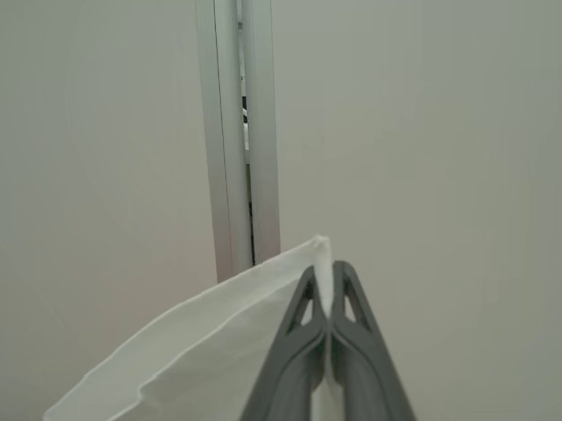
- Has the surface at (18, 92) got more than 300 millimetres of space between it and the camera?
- Yes
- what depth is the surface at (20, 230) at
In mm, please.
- Estimated at 472 millimetres.
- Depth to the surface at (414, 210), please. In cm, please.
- Close to 37.2 centimetres.
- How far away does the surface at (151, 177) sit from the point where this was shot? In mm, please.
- Somewhere near 433 millimetres.
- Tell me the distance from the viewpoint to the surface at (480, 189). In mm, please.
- The depth is 352 millimetres.
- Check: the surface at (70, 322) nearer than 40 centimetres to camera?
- No
